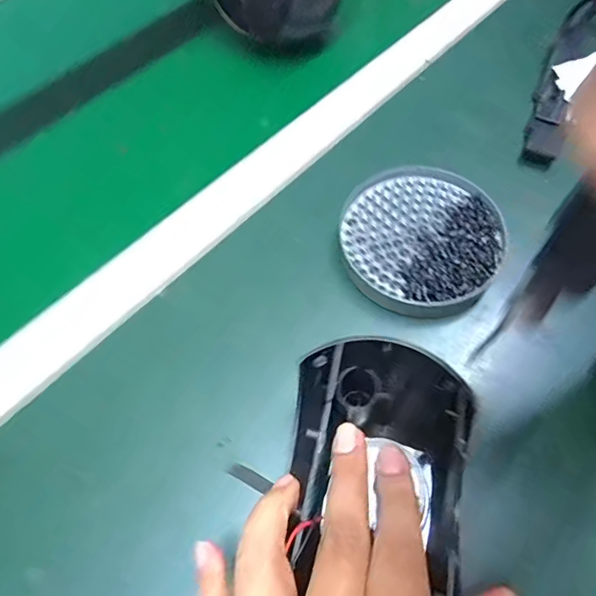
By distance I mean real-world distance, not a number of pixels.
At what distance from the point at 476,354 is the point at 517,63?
312 millimetres

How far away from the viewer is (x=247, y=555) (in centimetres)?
20.0

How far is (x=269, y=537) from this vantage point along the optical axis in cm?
20.5

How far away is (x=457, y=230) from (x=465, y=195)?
36mm

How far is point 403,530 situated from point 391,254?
0.594 feet

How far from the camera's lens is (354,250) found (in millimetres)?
337

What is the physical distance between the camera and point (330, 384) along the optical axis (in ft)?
0.80

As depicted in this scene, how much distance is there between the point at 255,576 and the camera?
19.5cm

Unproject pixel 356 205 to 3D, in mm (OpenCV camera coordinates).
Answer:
(46, -71, 353)

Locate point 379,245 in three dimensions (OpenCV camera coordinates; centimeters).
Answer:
(6.0, -3.9, 33.7)

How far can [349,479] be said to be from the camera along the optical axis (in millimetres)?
221

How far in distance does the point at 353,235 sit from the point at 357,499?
0.600ft

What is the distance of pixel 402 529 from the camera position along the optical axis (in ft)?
0.67

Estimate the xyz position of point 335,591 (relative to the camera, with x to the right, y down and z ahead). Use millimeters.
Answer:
(15, 106, 186)

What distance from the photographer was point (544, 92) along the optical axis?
38.9 centimetres

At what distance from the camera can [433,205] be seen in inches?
13.72
